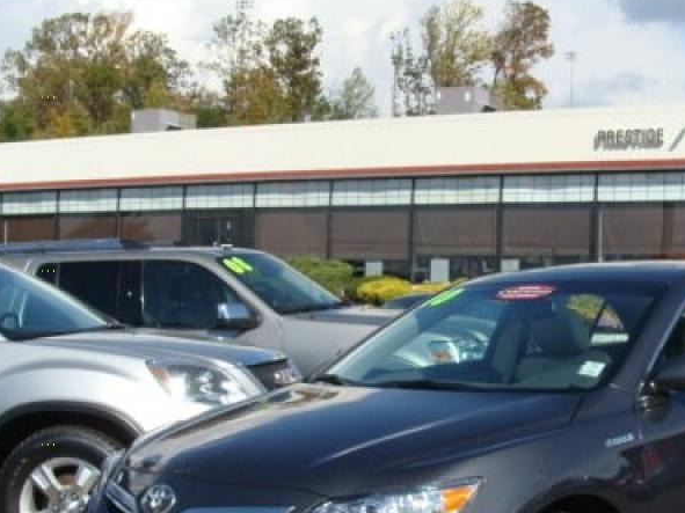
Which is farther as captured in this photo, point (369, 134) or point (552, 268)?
point (369, 134)

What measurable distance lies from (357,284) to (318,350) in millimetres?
23948

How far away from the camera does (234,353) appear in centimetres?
712

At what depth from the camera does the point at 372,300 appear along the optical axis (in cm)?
3214

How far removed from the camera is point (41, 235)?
44133mm

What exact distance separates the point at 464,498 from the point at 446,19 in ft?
215

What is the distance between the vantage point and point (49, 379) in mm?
6507

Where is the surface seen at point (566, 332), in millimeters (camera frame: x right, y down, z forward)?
(946, 323, 5378)

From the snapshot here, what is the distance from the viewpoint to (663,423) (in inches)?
193

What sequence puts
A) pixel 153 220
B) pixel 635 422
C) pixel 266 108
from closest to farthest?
pixel 635 422, pixel 153 220, pixel 266 108

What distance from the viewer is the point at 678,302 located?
210 inches

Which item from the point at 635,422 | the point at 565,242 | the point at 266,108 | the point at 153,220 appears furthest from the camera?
the point at 266,108

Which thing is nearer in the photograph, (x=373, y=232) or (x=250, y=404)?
(x=250, y=404)

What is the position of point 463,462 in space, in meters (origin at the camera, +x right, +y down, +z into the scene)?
(0.40, 0.69, 4.27)

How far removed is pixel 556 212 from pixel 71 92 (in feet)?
169

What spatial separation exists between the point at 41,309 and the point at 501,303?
304cm

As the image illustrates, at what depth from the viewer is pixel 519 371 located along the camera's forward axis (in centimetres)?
525

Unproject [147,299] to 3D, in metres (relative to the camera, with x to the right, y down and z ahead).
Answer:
(-1.61, 0.36, 10.67)

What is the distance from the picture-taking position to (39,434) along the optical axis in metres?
6.41

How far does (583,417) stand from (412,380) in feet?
3.00

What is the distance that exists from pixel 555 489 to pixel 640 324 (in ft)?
3.53

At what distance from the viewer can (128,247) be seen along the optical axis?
1101cm
